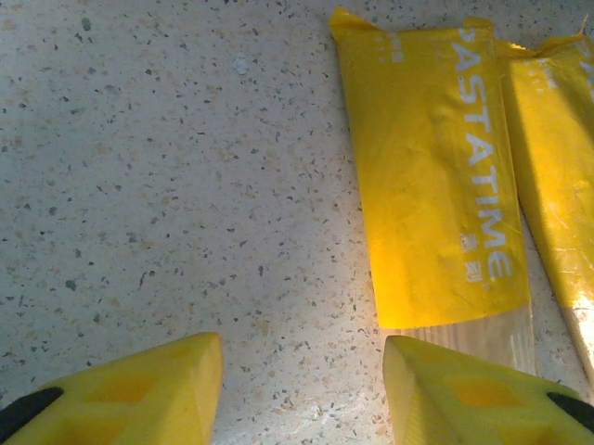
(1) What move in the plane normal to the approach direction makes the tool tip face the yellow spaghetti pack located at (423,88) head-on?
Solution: 56mm to the right; 52mm up.
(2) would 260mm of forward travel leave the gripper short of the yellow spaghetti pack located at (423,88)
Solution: No.
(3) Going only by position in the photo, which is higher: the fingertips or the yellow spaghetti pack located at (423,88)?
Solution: The yellow spaghetti pack located at (423,88).
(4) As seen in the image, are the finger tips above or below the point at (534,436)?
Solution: Above.
